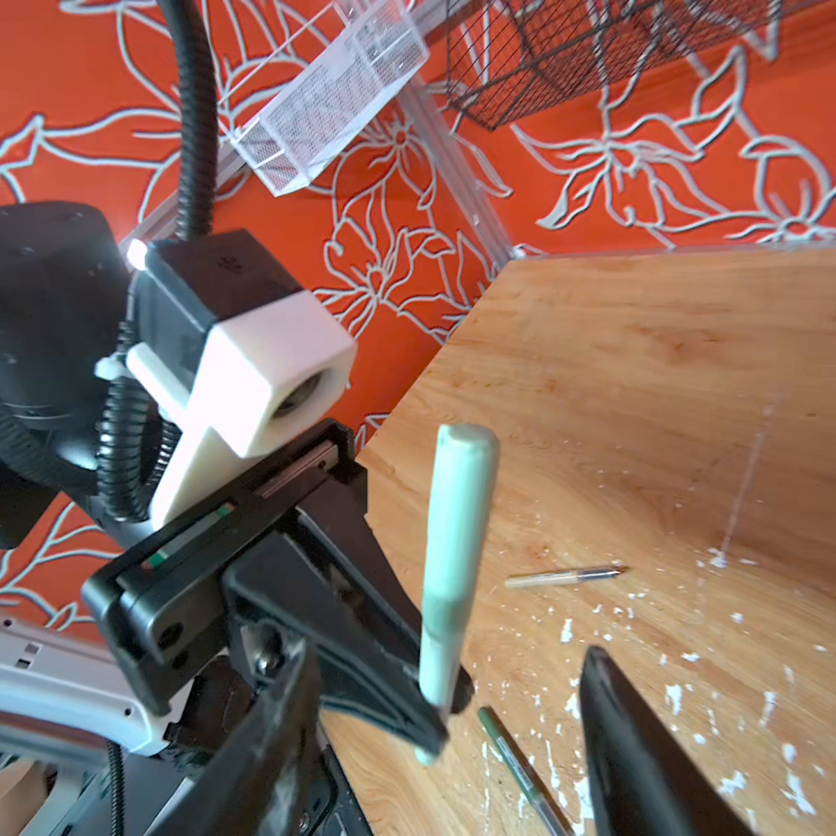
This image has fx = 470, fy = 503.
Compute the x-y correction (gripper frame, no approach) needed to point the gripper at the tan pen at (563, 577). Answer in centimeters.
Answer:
right: 11.2 centimeters, down: 25.1 centimeters
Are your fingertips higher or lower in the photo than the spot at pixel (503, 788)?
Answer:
higher
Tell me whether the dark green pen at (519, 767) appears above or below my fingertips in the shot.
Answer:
below
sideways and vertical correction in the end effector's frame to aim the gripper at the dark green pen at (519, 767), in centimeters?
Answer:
right: 5.8 centimeters, down: 31.6 centimeters
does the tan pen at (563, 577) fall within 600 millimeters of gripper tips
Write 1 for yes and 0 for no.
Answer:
1
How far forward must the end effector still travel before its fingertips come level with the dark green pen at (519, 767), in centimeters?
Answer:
around 14.6 centimeters
